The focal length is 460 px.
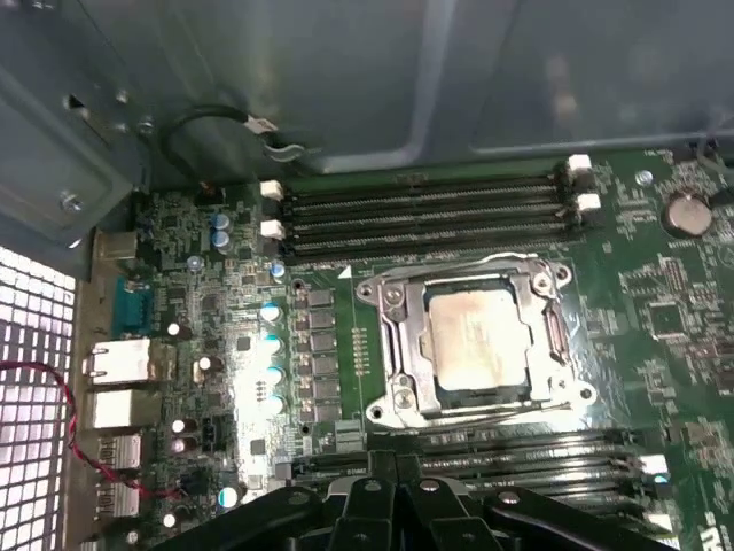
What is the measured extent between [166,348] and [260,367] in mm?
42

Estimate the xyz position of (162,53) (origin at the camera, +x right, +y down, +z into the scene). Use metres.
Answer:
(-0.069, -0.078, 0.153)

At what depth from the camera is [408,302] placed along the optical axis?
0.693 ft

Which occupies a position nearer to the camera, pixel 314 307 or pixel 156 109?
pixel 156 109

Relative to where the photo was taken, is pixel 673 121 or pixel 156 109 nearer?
pixel 156 109

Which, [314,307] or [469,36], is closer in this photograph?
[469,36]

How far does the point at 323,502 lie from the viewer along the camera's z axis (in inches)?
4.06

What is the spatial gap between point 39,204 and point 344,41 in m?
0.12

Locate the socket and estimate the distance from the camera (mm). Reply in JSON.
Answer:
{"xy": [479, 336], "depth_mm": 205}

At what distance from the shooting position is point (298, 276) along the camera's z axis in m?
0.22

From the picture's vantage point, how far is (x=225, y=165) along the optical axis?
0.717ft

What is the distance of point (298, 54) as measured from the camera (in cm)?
16.1

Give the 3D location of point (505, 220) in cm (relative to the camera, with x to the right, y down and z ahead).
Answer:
(6.9, -3.0, 22.4)

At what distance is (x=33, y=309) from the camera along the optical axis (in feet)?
0.52

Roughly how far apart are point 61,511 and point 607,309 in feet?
0.79

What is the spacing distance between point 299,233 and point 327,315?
43mm

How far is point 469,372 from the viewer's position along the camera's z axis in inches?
7.92

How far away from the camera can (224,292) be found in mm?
221
